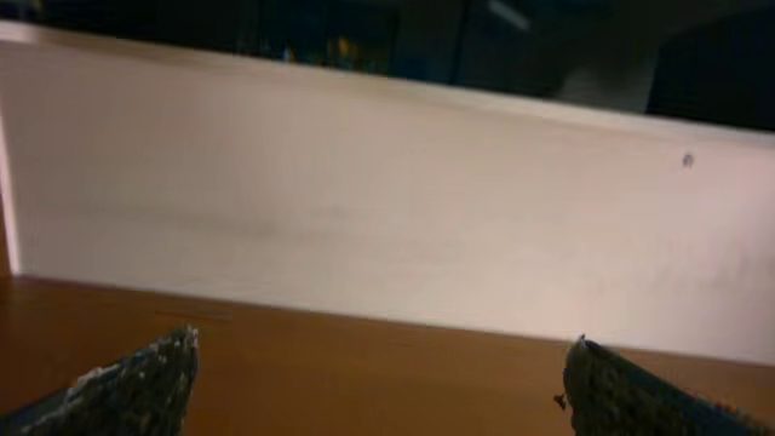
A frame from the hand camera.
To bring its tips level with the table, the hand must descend 27.2 centimeters.
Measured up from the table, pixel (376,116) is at 32.6 centimeters.
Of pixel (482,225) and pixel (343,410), pixel (482,225) is higher.
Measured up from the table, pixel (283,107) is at 32.0 centimeters.
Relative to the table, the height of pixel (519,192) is 24.4 centimeters.
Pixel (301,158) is 24.8 centimeters above the table.
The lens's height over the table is 32.8 centimeters.
